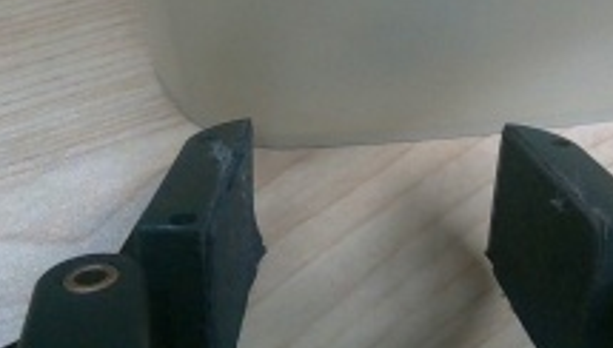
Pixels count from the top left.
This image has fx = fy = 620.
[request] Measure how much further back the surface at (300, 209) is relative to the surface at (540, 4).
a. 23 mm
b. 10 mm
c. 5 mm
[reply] a. 23 mm
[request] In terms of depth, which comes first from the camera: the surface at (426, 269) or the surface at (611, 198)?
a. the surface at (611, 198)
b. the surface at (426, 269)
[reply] a. the surface at (611, 198)
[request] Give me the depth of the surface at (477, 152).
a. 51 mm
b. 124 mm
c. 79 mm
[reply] b. 124 mm
